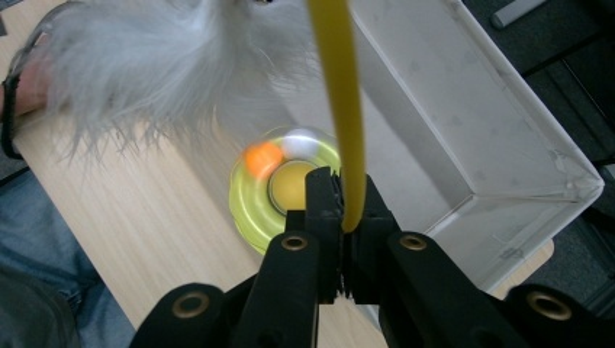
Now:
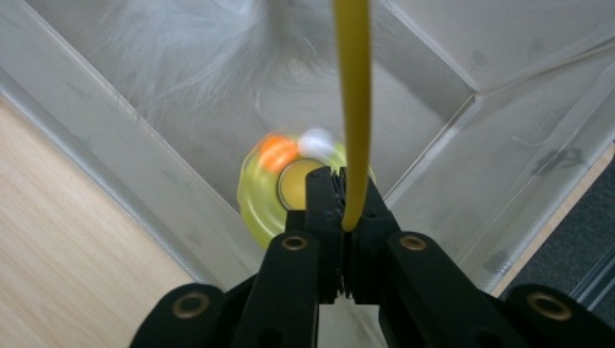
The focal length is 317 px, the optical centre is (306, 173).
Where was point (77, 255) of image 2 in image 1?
[190, 243]
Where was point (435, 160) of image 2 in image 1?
[441, 232]
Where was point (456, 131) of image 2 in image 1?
[457, 215]
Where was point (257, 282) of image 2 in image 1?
on the gripper
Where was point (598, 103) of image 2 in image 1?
[535, 229]
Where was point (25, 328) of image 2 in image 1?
[144, 285]
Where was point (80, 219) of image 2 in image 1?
[198, 218]
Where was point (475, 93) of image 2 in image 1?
[473, 194]
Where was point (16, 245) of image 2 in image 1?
[151, 226]
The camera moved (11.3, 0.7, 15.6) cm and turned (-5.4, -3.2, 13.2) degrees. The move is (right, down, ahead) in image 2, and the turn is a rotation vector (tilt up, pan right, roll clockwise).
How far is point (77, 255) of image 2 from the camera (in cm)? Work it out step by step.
Same point in image 1: (190, 243)
Lens distortion: small
With the camera's turn undone = (190, 243) rotated by (5.4, 3.2, -13.2) degrees = (226, 233)
Shift in x = 226 - 77 = 149 px
Pixels from centre = 226 - 306 = -80 px
Depth = (focal length × move right - pixels from centre × move ahead) / shift = (317 × 11.3 - (-80) × 15.6) / 149 = (3582.1 - (-1248)) / 149 = 4830.1 / 149 = 32.4 cm
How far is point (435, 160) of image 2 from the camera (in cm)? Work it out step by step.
Same point in image 1: (441, 232)
Lens distortion: small
With the camera's turn undone = (441, 232) rotated by (5.4, 3.2, -13.2) degrees = (468, 168)
Shift in x = 468 - 435 = 33 px
Pixels from centre = 468 - 306 = 162 px
Depth = (focal length × move right - pixels from centre × move ahead) / shift = (317 × 11.3 - 162 × 15.6) / 33 = (3582.1 - 2527.2) / 33 = 1054.9 / 33 = 32.0 cm
